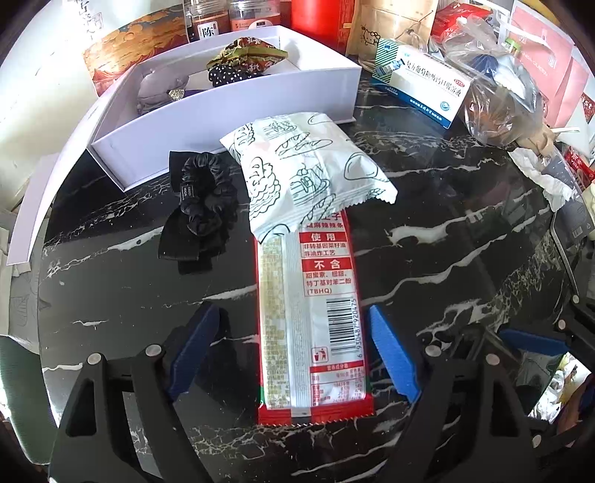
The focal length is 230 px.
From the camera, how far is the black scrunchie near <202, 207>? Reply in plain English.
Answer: Depth: 14 centimeters.
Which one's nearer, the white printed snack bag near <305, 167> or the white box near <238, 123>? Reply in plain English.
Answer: That's the white printed snack bag.
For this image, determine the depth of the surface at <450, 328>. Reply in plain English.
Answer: Estimated at 11 centimeters.
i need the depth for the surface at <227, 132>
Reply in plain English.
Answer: Maybe 16 centimeters.
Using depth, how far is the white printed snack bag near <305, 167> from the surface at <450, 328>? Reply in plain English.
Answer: About 13 centimeters.
